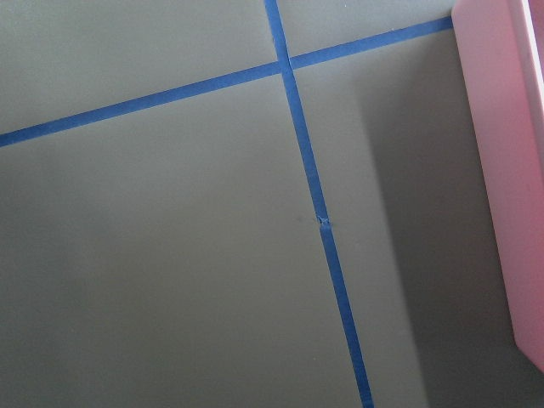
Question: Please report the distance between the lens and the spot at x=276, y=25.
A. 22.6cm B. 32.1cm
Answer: B.

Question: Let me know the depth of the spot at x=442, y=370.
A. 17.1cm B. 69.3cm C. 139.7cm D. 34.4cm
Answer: D.

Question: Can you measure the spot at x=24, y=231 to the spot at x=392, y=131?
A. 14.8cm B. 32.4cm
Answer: B.

